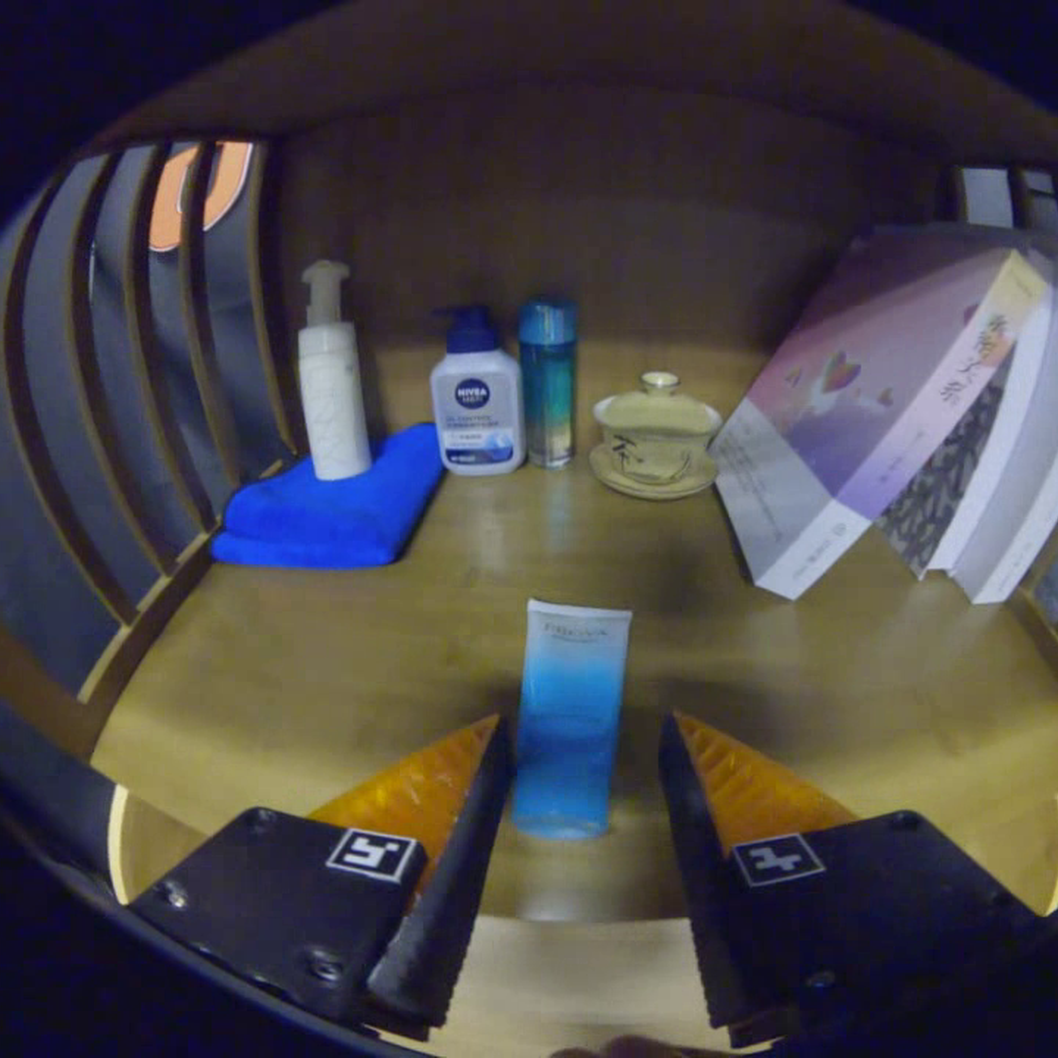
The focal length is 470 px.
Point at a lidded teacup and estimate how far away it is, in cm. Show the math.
Pixel: (656, 429)
Edge pixels: (599, 430), (710, 441)
Span in pixels = sqrt((710 - 599)^2 + (441 - 430)^2) = 112 px
Actual span ≈ 6.9 cm
Depth = focal length * actual span / span in pixels = 470 * 6.9 / 112 = 29.0 cm
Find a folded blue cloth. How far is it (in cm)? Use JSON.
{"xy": [332, 515], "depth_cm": 24.6}
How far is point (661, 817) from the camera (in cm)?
13.4
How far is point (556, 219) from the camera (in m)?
0.25
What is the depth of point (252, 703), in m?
0.16
